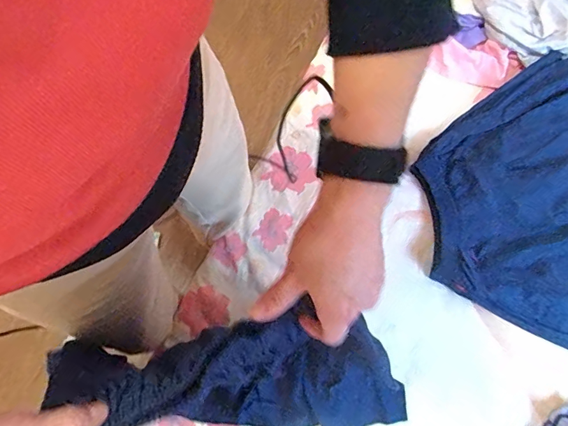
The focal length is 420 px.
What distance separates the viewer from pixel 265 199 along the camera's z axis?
808mm

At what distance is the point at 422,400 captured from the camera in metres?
0.713

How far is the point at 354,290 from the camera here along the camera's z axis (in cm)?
30.9

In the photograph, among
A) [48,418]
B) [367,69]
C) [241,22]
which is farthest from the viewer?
[241,22]

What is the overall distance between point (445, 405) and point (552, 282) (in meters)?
0.280

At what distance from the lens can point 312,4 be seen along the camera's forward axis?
1.287 metres

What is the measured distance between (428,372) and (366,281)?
504 mm

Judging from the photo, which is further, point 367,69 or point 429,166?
point 429,166

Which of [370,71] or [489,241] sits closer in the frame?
[370,71]

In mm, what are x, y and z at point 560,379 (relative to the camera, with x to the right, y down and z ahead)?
(467, 280, 699)

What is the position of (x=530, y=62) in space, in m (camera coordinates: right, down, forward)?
(0.475, -0.289, 0.801)

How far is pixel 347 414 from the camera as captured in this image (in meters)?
0.669

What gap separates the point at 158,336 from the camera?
0.670 metres

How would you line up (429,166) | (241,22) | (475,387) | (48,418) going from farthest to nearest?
(241,22) → (429,166) → (475,387) → (48,418)

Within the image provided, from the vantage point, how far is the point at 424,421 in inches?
27.79

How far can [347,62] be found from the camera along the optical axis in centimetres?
26.2

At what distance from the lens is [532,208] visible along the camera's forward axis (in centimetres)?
74.5

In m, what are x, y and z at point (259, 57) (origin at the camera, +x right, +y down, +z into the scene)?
(-0.076, -0.481, 1.315)

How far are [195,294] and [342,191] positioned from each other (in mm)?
578

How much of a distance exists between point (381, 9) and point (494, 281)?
583 mm

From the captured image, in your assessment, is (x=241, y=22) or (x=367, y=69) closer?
(x=367, y=69)

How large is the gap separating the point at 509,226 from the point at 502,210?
2.9 centimetres

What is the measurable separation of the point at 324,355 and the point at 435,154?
43.4cm
